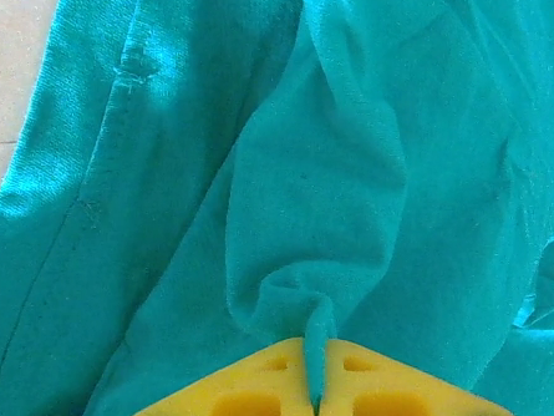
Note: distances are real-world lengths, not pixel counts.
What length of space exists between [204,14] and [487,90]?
95 millimetres

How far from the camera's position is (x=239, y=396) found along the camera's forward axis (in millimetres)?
72

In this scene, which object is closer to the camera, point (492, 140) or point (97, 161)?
point (97, 161)

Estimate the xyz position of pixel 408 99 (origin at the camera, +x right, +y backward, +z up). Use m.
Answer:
(0.040, -0.144, 0.033)

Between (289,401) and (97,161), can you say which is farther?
(97,161)

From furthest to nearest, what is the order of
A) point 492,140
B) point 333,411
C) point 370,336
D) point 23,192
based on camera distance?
point 492,140 > point 370,336 > point 23,192 > point 333,411

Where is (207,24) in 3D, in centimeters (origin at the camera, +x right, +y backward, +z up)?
(-1.8, -12.6, 4.8)

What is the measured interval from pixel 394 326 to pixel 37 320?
94 mm

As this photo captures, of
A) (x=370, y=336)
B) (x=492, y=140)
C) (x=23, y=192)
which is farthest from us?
(x=492, y=140)

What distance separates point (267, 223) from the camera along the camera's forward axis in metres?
0.12

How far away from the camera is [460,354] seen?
5.84 inches

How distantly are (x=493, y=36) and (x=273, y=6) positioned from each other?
8.3 centimetres

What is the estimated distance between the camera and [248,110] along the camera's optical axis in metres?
0.14

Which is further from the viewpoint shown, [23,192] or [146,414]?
[23,192]

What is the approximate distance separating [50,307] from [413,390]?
0.09 meters

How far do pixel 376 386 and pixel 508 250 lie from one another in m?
0.11

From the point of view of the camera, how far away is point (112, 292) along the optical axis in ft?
0.43

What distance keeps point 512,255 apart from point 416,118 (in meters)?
0.06

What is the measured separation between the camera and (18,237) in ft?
0.39

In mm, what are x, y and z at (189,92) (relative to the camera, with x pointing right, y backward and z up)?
(-23, -128, 30)

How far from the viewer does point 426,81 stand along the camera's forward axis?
0.15 meters

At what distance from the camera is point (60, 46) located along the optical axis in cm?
11.3

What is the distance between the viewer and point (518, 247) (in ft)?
0.56
